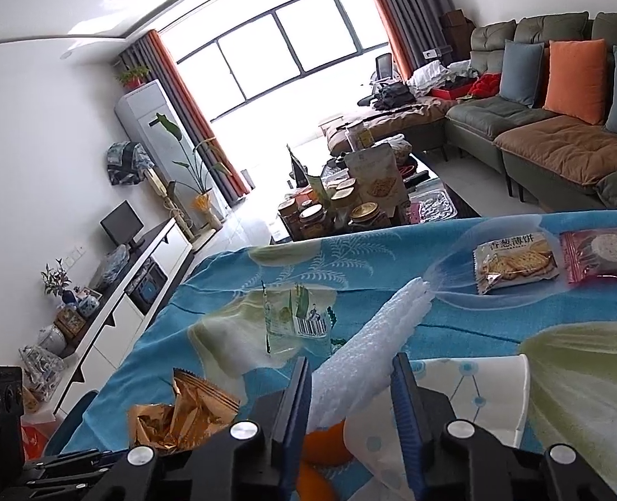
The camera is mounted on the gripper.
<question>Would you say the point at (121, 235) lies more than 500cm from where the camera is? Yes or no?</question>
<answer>no</answer>
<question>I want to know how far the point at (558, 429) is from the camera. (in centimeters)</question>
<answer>roughly 11.1cm</answer>
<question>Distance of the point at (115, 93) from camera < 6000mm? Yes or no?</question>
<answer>yes</answer>
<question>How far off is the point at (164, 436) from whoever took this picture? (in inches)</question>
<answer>roughly 8.0in</answer>
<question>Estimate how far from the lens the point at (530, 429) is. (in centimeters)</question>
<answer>roughly 12.0cm</answer>
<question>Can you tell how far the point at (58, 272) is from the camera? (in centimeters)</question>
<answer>roughly 174.6cm</answer>
